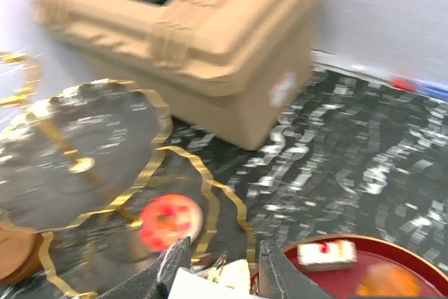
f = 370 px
Input: Robot gripper fingers open to 5 centimetres: is the small cake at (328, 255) too wide to fit between them? Return a boolean.
Output: False
Input: Keeping the camera still, which direction would the small cake have to move to be centred left-to-right in the image? Answer left or right.
Output: Left.
